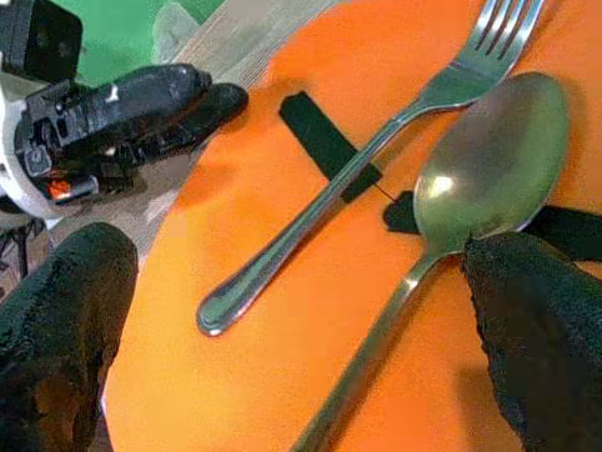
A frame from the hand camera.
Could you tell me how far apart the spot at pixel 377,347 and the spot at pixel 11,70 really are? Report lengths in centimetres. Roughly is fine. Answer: I'd say 23 centimetres.
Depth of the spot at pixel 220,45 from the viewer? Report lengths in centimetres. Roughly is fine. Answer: 35 centimetres or so.
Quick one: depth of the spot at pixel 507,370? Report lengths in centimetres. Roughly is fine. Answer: Depth: 9 centimetres.
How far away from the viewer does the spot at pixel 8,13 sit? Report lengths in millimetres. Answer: 242 millimetres, roughly.
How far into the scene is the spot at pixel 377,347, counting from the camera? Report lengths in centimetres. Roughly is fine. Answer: Maybe 16 centimetres.
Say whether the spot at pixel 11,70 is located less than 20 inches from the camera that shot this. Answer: yes
